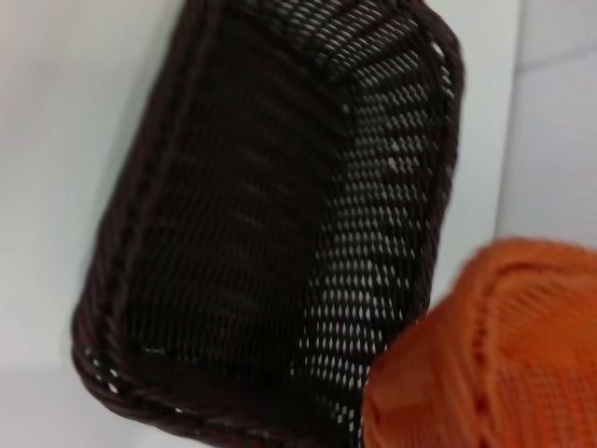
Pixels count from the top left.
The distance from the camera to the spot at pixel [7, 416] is 11.0 inches.
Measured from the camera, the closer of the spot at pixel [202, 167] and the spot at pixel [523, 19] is the spot at pixel [202, 167].
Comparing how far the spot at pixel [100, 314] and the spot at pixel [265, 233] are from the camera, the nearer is the spot at pixel [100, 314].
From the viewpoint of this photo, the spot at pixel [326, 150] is 16.9 inches away.
